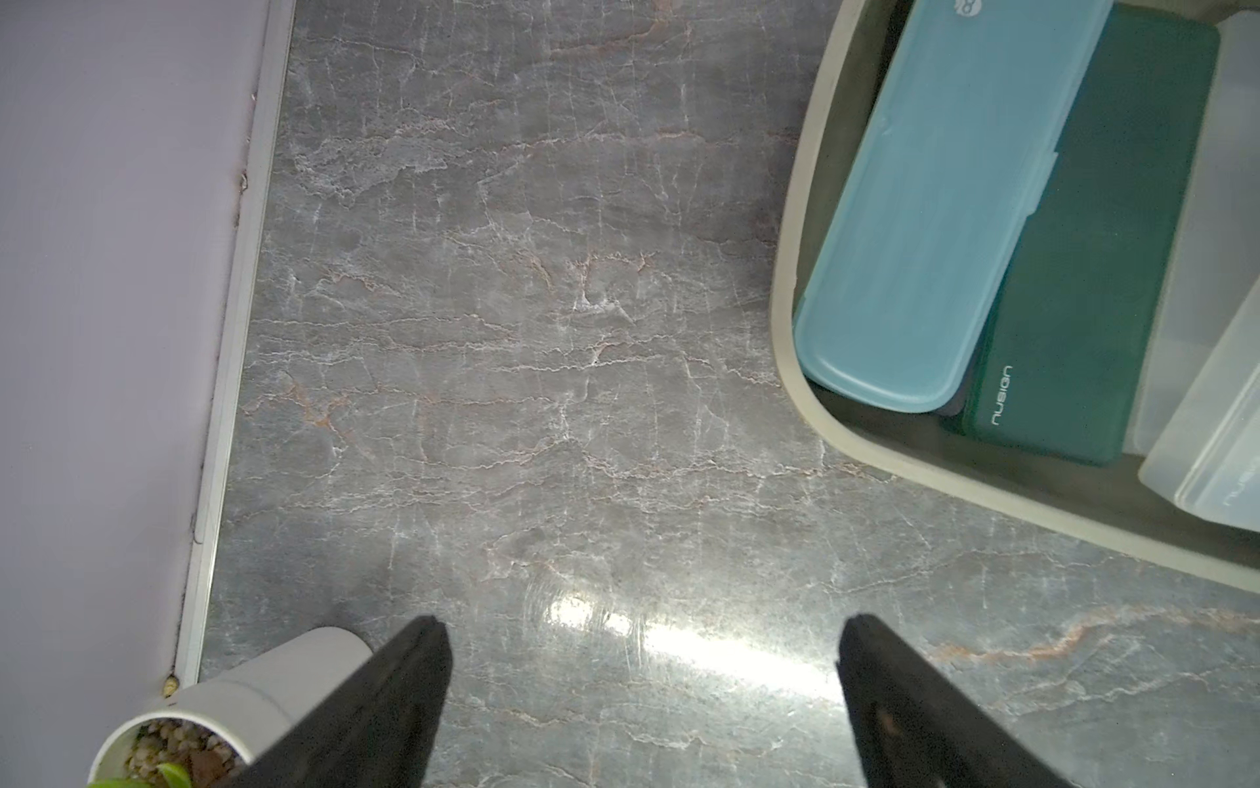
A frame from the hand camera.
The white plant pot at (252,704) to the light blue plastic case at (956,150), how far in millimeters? 397 millimetres.
